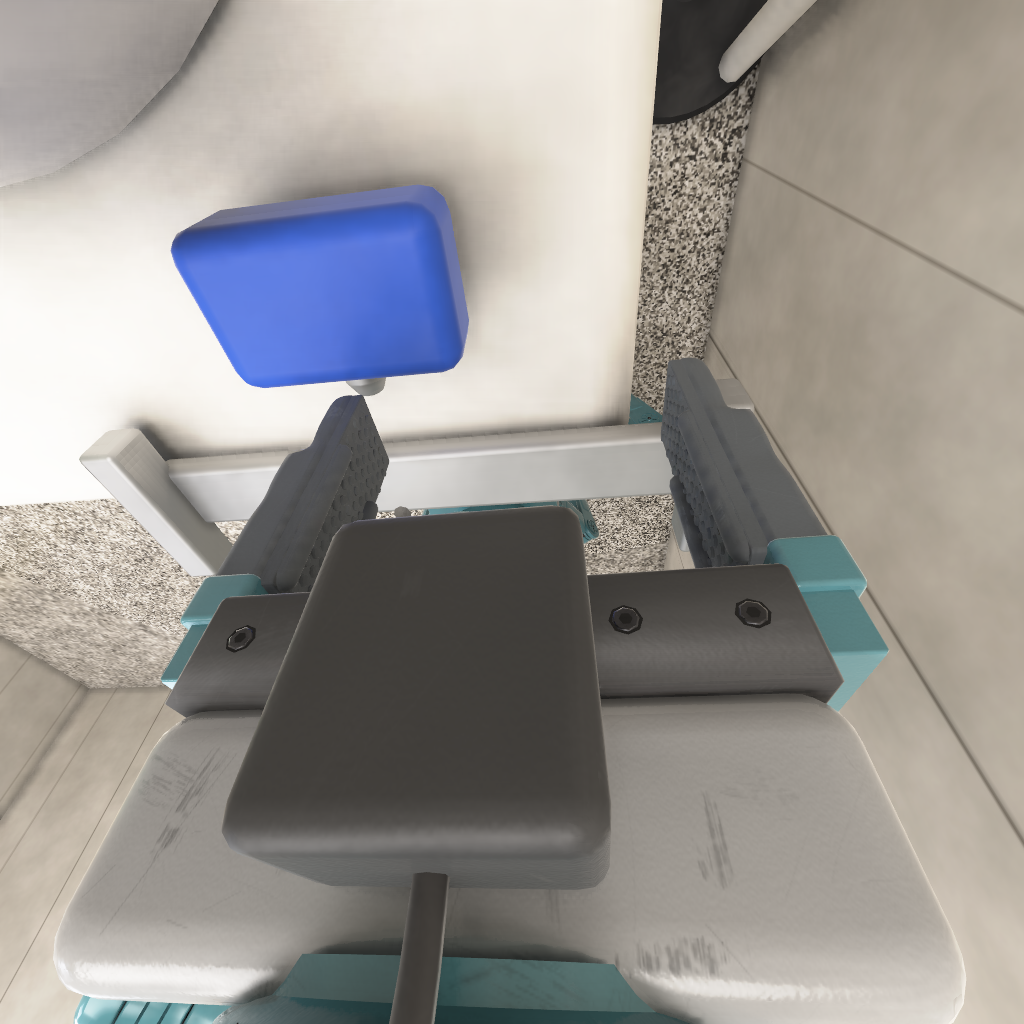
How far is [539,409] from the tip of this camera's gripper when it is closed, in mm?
73

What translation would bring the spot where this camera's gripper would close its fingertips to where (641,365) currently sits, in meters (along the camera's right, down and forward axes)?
(0.287, -0.294, 0.888)

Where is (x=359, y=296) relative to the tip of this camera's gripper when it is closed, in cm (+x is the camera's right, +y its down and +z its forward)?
(-4.6, -3.1, -1.7)

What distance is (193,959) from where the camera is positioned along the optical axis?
4.8cm

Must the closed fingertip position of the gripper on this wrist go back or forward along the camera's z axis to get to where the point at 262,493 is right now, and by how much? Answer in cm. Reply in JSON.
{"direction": "forward", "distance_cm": 9.5}

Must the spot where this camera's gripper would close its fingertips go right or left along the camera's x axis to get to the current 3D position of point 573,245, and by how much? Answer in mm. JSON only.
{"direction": "right", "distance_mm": 22}

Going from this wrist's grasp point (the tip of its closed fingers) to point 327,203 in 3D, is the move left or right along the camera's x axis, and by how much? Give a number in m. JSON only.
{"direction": "left", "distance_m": 0.055}

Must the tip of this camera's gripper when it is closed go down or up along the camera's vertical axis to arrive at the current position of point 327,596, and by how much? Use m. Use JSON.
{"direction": "down", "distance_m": 0.041}

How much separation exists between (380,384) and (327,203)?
0.057m

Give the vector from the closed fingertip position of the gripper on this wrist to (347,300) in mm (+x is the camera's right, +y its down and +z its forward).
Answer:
(-50, -31, -16)

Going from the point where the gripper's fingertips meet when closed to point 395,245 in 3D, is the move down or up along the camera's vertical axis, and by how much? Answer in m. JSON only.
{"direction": "up", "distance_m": 0.041}

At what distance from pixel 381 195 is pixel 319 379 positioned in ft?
0.193

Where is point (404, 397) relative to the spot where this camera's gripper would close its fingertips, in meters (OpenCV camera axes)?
(-0.052, -0.022, 0.067)

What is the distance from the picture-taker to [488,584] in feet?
0.162

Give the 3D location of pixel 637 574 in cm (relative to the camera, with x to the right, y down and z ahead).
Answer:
(2.0, 1.0, 7.4)

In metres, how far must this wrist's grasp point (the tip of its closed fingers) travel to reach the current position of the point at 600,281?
0.074

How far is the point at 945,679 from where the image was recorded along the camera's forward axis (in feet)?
1.398

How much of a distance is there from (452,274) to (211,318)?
0.247ft

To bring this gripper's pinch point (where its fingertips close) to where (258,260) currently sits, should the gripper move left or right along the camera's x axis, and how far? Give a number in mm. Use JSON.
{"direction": "left", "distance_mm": 72}

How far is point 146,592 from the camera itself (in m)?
1.722
